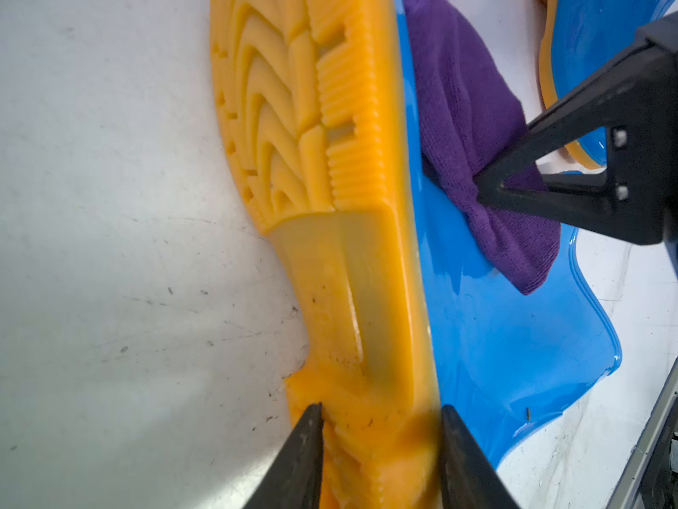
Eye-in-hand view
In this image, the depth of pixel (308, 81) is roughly 0.069m.
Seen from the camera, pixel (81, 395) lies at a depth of 0.095m.
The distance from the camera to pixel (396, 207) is 0.065m.
